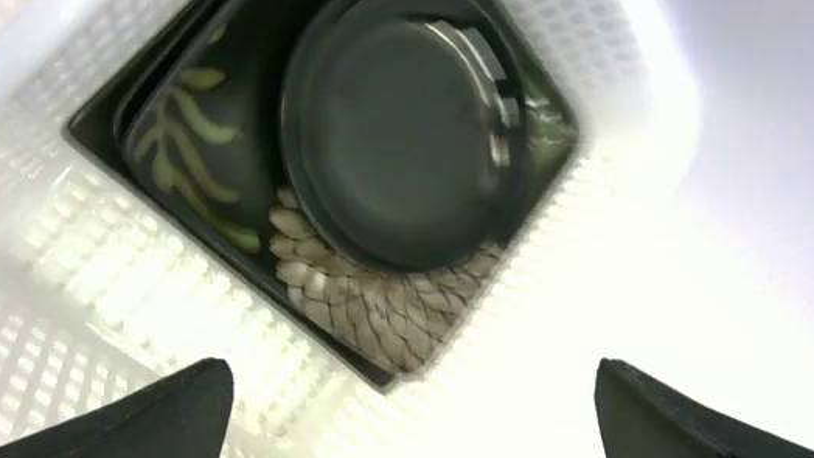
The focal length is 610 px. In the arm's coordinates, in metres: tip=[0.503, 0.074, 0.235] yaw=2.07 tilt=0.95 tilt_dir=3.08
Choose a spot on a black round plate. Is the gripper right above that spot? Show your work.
Black round plate: pixel (404, 117)
Going straight down, the gripper lands at: (185, 296)
Error right in the image ≈ 0.099 m
Error up in the image ≈ 0.092 m
Image right, in the arm's axes = (cos(yaw), sin(yaw)) = (cos(2.07), sin(2.07)) = (-0.479, 0.878)
Image up, in the arm's axes = (-sin(yaw), cos(yaw)) = (-0.878, -0.479)
Move = error right × image right + error up × image up = 0.099 × (-0.479, 0.878) + 0.092 × (-0.878, -0.479) = (-0.128, 0.043) m
Target = tip + move = (0.503, 0.074) + (-0.128, 0.043) = (0.375, 0.117) m
Distance to move = √((-0.128)² + 0.043²) = 0.135 m
Lined up (within 0.02 m)? 0.135 ≥ 0.02, so no
